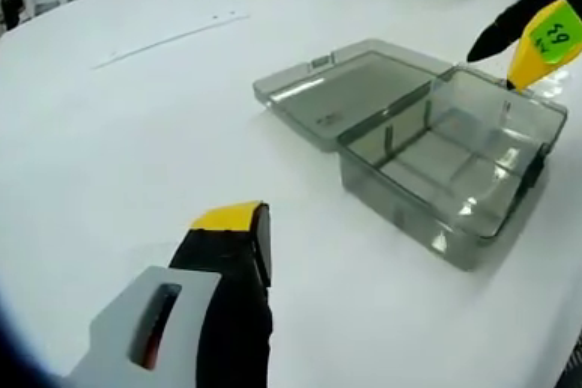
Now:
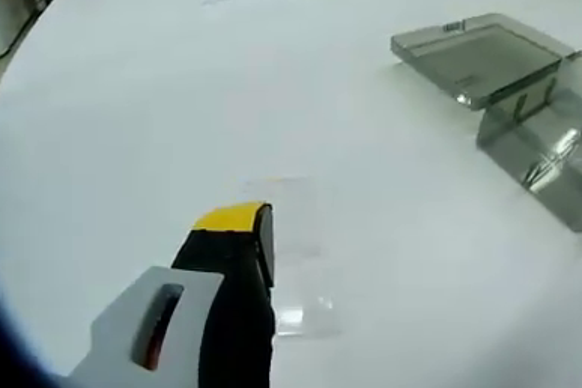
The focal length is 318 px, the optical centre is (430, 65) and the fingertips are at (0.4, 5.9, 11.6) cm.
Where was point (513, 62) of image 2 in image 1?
[385, 90]
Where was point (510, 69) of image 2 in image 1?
[379, 100]
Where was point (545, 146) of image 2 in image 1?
[428, 176]
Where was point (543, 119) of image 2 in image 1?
[425, 146]
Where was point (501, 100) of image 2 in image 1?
[357, 138]
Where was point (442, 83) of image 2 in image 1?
[299, 127]
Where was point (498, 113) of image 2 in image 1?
[356, 153]
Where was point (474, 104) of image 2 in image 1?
[325, 147]
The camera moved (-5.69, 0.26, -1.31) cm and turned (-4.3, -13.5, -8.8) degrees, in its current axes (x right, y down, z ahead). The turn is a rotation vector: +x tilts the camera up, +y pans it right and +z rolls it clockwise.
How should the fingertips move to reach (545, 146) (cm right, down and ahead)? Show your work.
In image 1: (428, 176)
Lens distortion: too large to triangulate
Depth by eye ~ 24.7 cm
Right of the camera ~ 9.5 cm
Down from the camera ~ 6.7 cm
Offset = (right, down, depth) - fingertips = (9.5, 6.7, 24.7) - (0.4, 5.9, 11.6) = (9.1, 0.8, 13.1) cm
Between the fingers? no
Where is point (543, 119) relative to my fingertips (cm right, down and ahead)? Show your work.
In image 1: (425, 146)
Lens distortion: too large to triangulate
Depth by eye ~ 27.6 cm
Right of the camera ~ 10.4 cm
Down from the camera ~ 4.9 cm
Offset = (right, down, depth) - fingertips = (10.4, 4.9, 27.6) - (0.4, 5.9, 11.6) = (10.0, -1.0, 16.0) cm
Between the fingers? no
